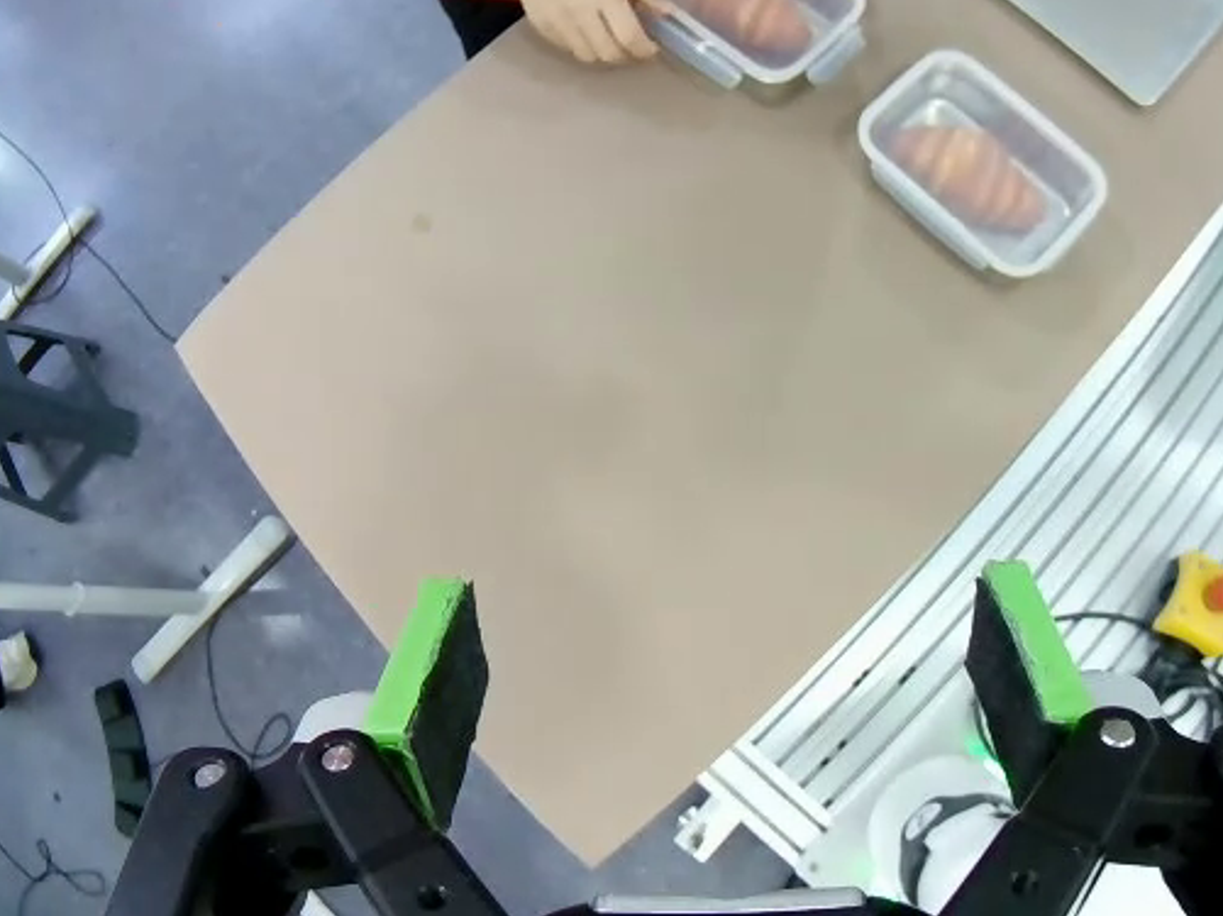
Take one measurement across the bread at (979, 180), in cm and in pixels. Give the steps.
True span ≈ 13.0 cm
Endpoints: (918, 127), (1033, 227)
Span in the image = √((1033 − 918)² + (227 − 127)²) = 152 px
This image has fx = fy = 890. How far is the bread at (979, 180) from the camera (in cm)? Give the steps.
Distance = focal length × true span ÷ span in the image = 890 × 13.0 ÷ 152 = 76.1 cm
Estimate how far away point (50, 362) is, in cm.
163.9
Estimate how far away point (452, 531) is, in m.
0.675
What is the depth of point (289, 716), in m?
1.480
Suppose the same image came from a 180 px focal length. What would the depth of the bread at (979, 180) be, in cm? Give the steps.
Distance = focal length × true span ÷ span in the image = 180 × 13.0 ÷ 152 = 15.4 cm
